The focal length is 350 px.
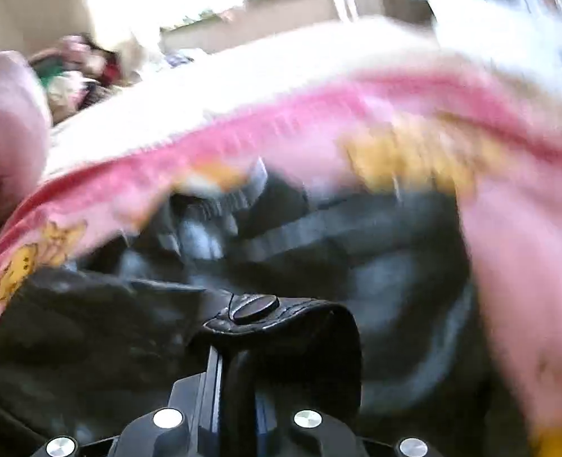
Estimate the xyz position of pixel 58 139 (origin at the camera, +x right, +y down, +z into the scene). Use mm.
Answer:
(-919, -405, 1208)

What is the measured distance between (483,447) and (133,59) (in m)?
2.66

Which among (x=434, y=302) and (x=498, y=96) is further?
(x=498, y=96)

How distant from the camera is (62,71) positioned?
5.286 ft

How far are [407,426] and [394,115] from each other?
1.440 ft

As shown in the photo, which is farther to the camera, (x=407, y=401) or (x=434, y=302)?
(x=434, y=302)

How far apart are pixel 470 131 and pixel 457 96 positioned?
0.337ft

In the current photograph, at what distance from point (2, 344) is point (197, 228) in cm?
23.7

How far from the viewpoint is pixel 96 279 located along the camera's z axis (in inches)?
10.55

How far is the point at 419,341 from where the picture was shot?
18.7 cm

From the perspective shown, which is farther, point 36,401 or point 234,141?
point 234,141

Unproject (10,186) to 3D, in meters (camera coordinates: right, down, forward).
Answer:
(-0.632, -0.121, 0.633)

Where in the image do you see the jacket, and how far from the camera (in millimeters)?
[351, 256], 251 millimeters

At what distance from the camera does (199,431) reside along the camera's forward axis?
70 mm

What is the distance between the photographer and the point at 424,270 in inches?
8.73

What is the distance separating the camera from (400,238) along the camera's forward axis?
0.809 ft

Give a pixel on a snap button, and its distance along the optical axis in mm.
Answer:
(255, 310), 117 mm

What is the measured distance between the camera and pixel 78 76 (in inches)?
65.46

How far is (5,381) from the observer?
0.660ft
